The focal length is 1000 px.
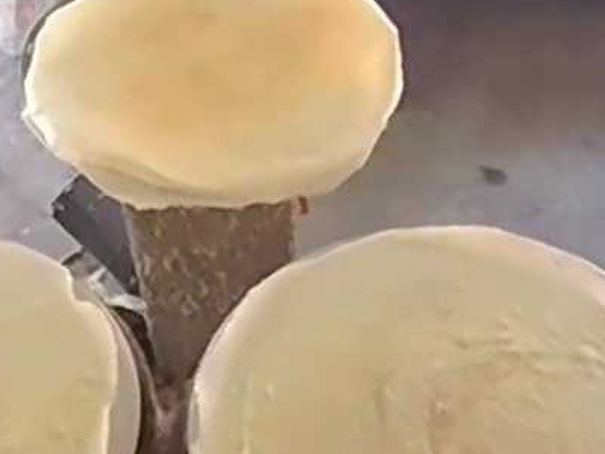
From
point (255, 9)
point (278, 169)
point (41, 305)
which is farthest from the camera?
point (255, 9)

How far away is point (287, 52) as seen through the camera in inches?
41.30

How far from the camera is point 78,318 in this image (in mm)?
845

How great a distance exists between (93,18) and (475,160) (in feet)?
4.18

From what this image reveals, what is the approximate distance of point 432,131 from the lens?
219.2cm

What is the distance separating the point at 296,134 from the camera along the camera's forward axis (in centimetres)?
99.9

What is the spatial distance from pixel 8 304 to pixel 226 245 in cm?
31.4

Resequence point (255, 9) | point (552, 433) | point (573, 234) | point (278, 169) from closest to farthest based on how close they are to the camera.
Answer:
point (552, 433)
point (278, 169)
point (255, 9)
point (573, 234)

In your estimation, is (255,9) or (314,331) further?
(255,9)

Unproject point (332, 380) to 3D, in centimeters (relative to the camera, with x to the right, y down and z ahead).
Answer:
(2.4, 12.1, 79.0)

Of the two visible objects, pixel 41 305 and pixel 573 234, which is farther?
pixel 573 234

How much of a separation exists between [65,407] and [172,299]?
1.249 feet

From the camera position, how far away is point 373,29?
3.444ft

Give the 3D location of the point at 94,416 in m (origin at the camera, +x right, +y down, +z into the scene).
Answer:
(-0.162, 0.148, 0.774)

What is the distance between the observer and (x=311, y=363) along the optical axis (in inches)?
31.44

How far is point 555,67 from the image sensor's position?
227.5 cm

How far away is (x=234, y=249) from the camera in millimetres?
1121

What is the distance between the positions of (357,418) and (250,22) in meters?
0.48

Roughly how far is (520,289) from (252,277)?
384 millimetres

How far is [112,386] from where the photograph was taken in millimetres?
795

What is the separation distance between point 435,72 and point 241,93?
4.260 ft

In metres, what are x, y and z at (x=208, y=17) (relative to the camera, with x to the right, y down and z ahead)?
(-0.099, -0.220, 1.069)
